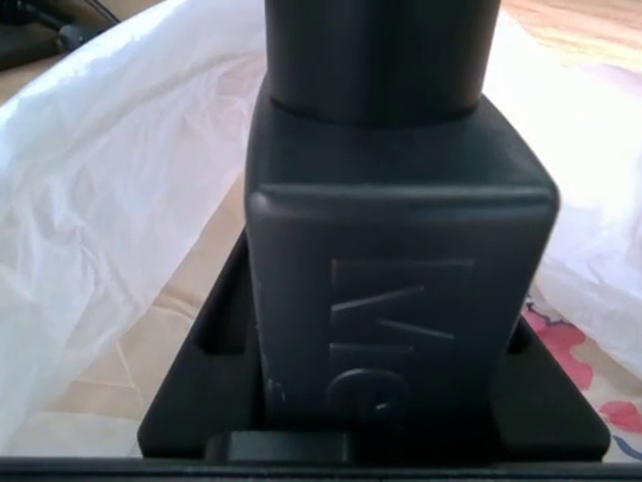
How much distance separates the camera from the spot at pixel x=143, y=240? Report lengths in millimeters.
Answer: 131 mm
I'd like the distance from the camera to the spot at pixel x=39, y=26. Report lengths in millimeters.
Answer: 430 mm
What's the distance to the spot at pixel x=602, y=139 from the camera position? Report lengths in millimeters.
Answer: 177 mm
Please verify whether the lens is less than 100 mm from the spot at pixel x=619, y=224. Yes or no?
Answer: No
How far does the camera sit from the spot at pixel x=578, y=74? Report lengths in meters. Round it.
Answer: 0.18 m
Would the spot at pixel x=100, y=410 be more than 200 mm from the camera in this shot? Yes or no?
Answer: No
